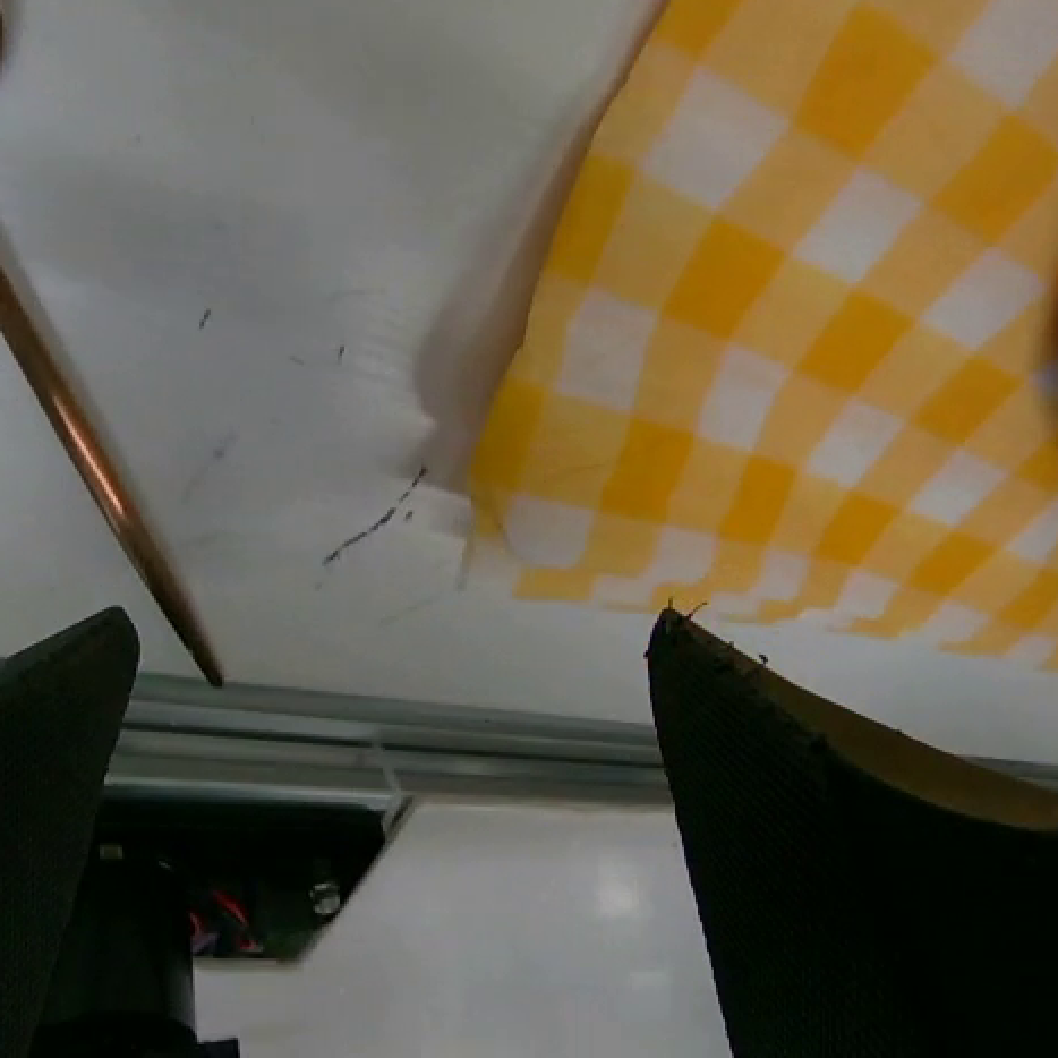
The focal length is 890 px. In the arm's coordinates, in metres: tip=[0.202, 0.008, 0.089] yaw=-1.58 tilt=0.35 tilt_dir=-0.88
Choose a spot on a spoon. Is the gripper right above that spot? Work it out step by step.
Spoon: pixel (39, 379)
Going straight down, the gripper lands at: (305, 388)
Error right in the image ≈ -0.057 m
Error up in the image ≈ 0.012 m
Image right, in the arm's axes = (cos(yaw), sin(yaw)) = (cos(-1.58), sin(-1.58)) = (-0.009, -1.000)
Image up, in the arm's axes = (-sin(yaw), cos(yaw)) = (1.000, -0.009)
Move = error right × image right + error up × image up = -0.057 × (-0.009, -1.000) + 0.012 × (1.000, -0.009) = (0.013, 0.057) m
New position = tip + move = (0.202, 0.008) + (0.013, 0.057) = (0.215, 0.065) m
Length of the move = √(0.013² + 0.057²) = 0.058 m
Lined up (within 0.02 m)? 0.058 ≥ 0.02, so no
